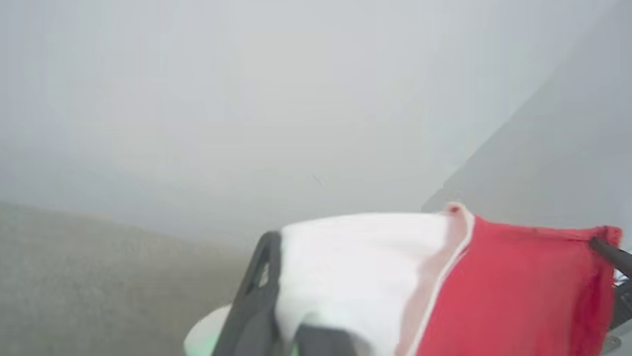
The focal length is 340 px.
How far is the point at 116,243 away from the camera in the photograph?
0.263m

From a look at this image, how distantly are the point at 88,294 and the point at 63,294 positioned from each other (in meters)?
0.015

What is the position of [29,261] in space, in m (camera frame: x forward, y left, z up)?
(0.212, 0.197, -0.057)

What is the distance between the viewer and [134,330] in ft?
0.709

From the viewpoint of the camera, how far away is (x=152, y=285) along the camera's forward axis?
250mm

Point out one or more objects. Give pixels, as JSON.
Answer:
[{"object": "pale wall", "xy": [191, 48]}, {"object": "garment", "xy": [503, 332]}]

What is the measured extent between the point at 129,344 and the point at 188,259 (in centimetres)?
9.2

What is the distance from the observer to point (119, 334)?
0.208 metres

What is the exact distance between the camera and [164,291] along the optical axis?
253 mm

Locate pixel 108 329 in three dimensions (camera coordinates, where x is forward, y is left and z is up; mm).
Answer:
(207, 135, -99)

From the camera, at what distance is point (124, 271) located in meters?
0.247

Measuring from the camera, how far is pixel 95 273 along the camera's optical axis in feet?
0.762

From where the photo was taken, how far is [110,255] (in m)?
0.252
